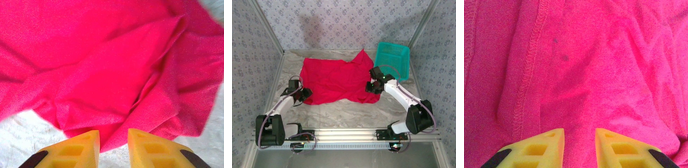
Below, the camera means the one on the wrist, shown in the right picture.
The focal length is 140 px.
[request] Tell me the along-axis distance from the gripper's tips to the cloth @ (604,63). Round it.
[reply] approximately 8 cm
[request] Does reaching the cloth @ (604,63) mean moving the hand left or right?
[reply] right
